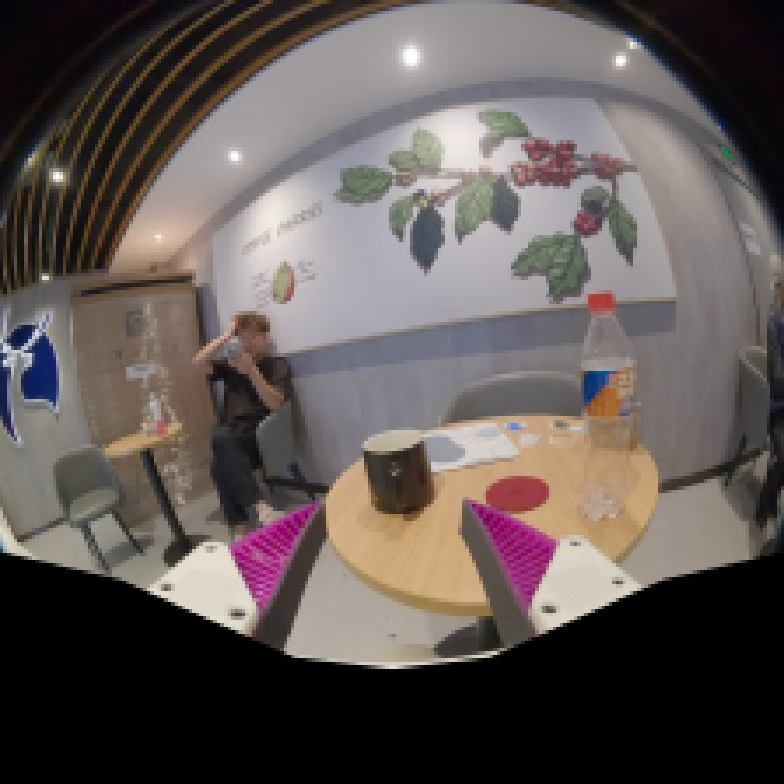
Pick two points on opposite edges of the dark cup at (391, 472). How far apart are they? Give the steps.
Real size ~ 8.0 cm
Endpoints: (369, 477), (428, 466)
Size in pixels = sqrt((428 - 369)**2 + (477 - 466)**2) = 60 px
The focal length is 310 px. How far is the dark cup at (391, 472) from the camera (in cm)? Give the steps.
Depth = focal length * real size / size in pixels = 310 * 8.0 / 60 = 41.3 cm
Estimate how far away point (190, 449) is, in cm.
218.8
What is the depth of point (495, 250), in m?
1.238
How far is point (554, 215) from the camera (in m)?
1.067
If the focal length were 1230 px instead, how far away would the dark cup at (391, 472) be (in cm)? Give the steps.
Depth = focal length * real size / size in pixels = 1230 * 8.0 / 60 = 164.0 cm
